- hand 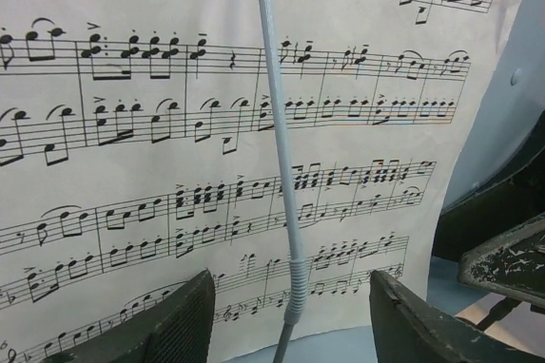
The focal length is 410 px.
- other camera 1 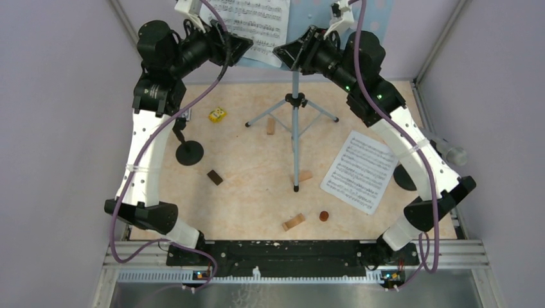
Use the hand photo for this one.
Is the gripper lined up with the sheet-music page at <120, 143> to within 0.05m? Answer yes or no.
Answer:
no
